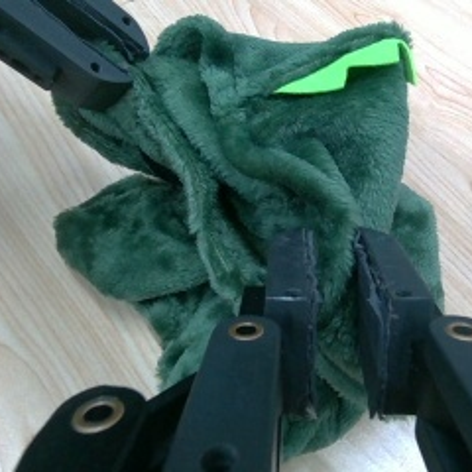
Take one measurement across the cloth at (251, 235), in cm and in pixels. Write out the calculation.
Real span ≈ 15.1 cm
Opposite edges: (68, 262), (432, 209)
Apparent span = √((432 - 68)² + (262 - 209)²) = 368 px
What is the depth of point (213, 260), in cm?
11.4
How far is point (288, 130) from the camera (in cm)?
11.8
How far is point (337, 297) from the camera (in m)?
0.094
